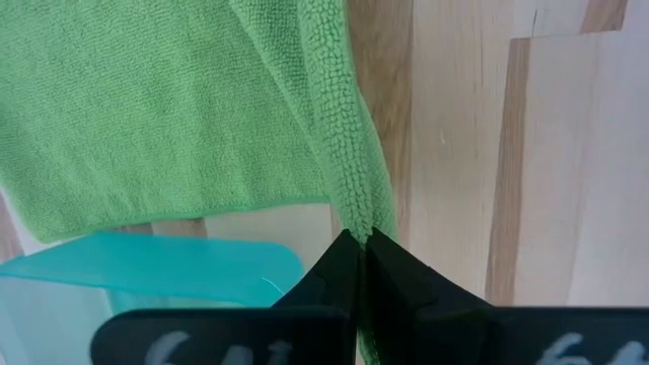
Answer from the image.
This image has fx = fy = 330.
- Looking at this photo, is point (515, 293) farther from the camera than point (578, 160)? Reply YES or NO.
= YES
- How distant is point (515, 293) from point (336, 284)? Give it in centimetres. Just the number.
= 17.5
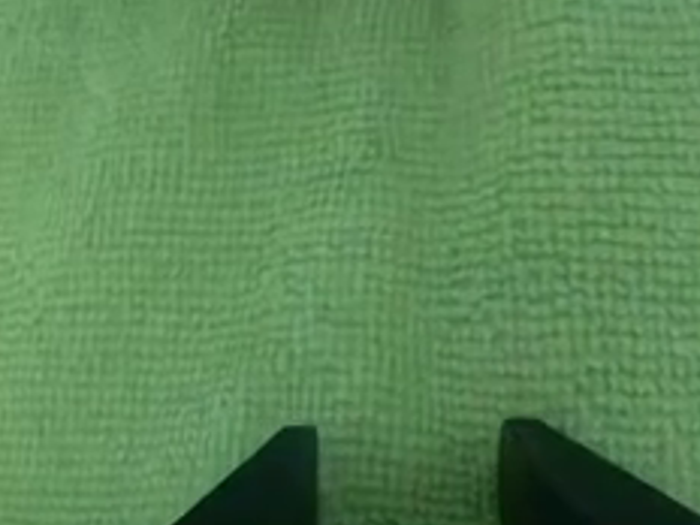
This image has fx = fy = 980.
- Looking at this photo, is point (460, 432) farther from the camera than point (119, 70)? Reply YES or NO.
= NO
- How distant is point (267, 493) from point (387, 303)? Give it in centimetres. Just the number.
= 4.3
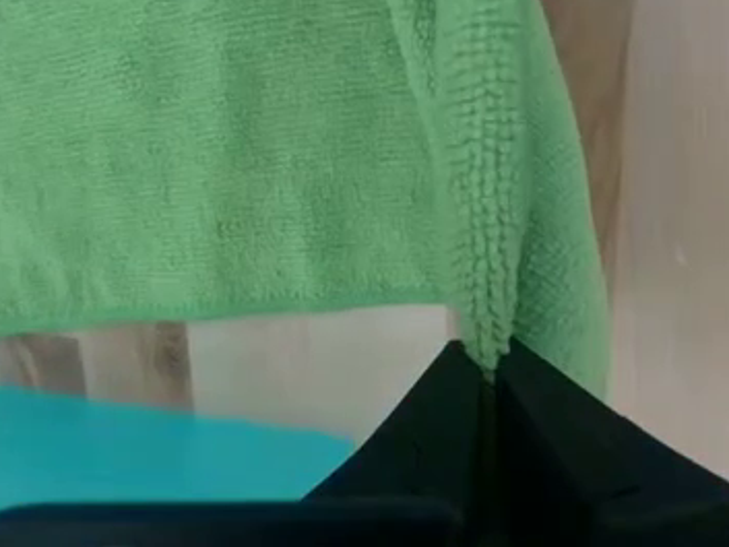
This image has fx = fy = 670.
- Looking at this photo, is point (273, 370) farther from the camera than point (684, 102)? Reply YES or NO.
= YES
- How distant is point (273, 370) from point (527, 442)? Give it in centimetres. Just the number.
= 15.3
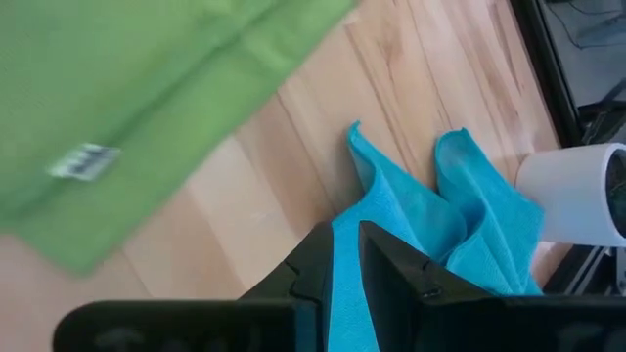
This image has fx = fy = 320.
- Looking at this photo, is point (382, 153) farther from the camera than point (193, 141)? Reply YES or NO.
= YES
- How distant is point (93, 42) from point (499, 202)? Give it in centimetres. Just the number.
= 32.2
